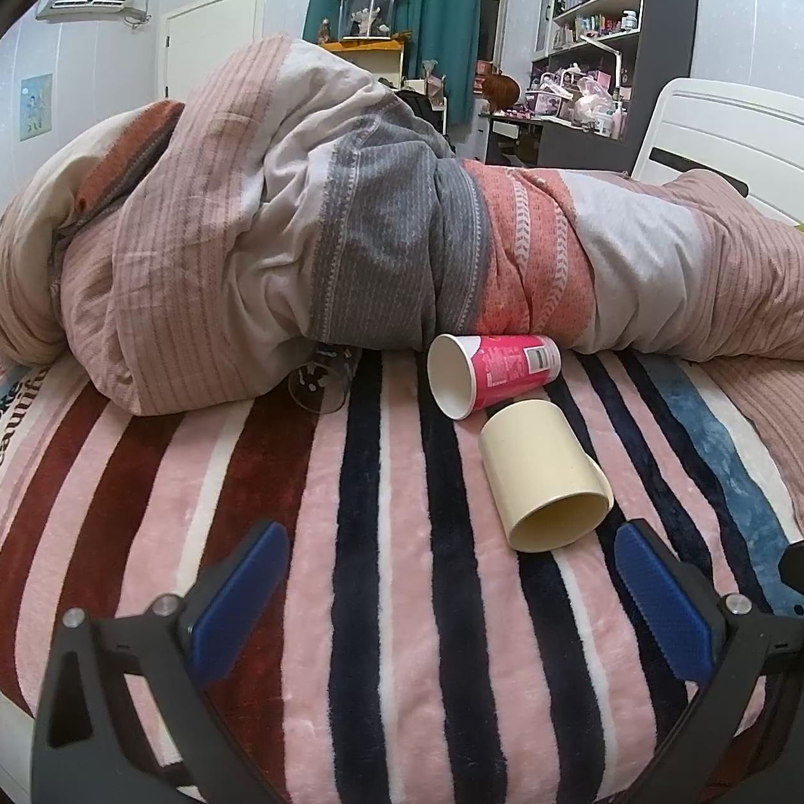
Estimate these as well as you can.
<question>Does the cream mug @ column 550, row 492 stretch wider than 190 mm? (yes/no)</question>
<answer>No.</answer>
<question>Judging from the image, how far is the striped blanket @ column 420, row 661 from the cream mug @ column 550, row 492? (Unit: millimetres) Leave out the unit.</question>
<answer>144</answer>
<question>Give me the depth of the striped blanket @ column 420, row 661. (Unit: millimetres) Leave out the unit.</question>
<answer>215</answer>
